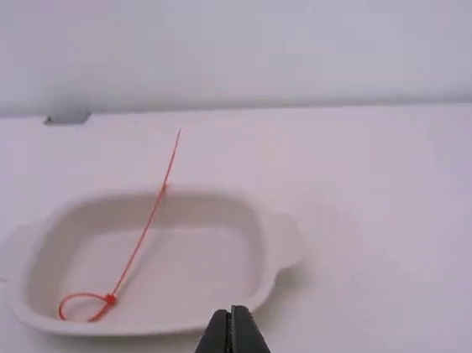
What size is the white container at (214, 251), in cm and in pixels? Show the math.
Physical size ≈ 22.4 cm
Edge pixels: (7, 286), (300, 238)
Apparent size = √((300 - 7)² + (286 - 238)²) = 297 px
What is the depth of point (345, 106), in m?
0.536
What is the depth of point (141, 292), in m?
0.275
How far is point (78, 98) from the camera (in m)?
0.531
